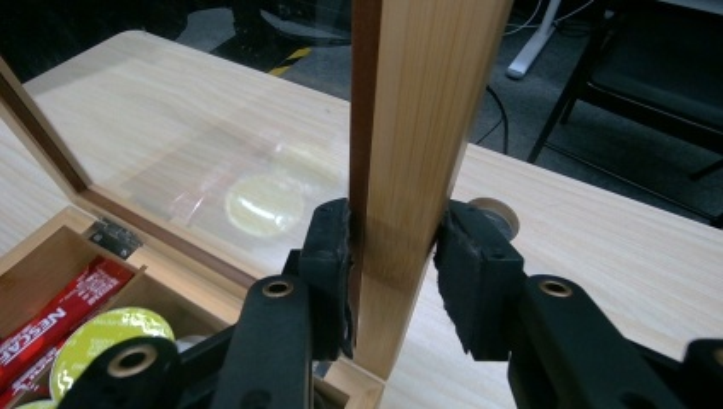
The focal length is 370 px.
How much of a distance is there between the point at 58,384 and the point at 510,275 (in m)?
0.21

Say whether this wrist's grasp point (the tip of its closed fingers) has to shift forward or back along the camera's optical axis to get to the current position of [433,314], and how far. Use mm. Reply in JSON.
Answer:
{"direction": "forward", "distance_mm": 160}

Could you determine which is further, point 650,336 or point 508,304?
point 650,336

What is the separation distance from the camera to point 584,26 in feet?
5.80

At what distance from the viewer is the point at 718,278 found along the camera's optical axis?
29.1 cm

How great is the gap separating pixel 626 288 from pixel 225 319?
291mm

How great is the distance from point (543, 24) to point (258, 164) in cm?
173.3

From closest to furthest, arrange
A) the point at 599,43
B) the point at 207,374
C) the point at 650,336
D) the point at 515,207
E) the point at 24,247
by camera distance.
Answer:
1. the point at 207,374
2. the point at 24,247
3. the point at 650,336
4. the point at 515,207
5. the point at 599,43

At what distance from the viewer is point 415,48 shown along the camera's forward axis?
0.202ft

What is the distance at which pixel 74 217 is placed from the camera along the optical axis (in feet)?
0.76

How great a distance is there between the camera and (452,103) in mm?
65

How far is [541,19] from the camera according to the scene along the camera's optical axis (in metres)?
1.70

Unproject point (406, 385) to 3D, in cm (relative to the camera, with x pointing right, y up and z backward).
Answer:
(3.0, -12.0, -24.3)

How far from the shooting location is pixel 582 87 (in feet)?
2.83

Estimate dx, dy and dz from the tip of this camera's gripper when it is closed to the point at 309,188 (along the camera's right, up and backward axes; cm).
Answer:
(-5.7, 2.1, -23.2)

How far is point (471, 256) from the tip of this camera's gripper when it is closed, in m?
0.04

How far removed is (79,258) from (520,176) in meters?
0.36

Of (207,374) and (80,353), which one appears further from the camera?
(80,353)

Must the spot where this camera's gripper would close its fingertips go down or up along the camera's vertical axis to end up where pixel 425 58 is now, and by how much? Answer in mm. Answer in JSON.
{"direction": "up", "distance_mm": 31}

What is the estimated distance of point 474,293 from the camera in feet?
0.25

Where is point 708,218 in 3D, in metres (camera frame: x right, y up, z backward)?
(1.014, -0.044, -1.075)

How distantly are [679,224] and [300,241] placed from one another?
0.33 metres

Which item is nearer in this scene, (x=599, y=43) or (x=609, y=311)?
(x=609, y=311)

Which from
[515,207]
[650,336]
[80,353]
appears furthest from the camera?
[515,207]

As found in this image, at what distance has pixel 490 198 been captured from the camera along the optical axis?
33.9cm

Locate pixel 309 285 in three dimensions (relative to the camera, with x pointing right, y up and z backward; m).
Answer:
(-0.010, -0.016, -0.071)

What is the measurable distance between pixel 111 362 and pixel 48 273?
0.785 ft
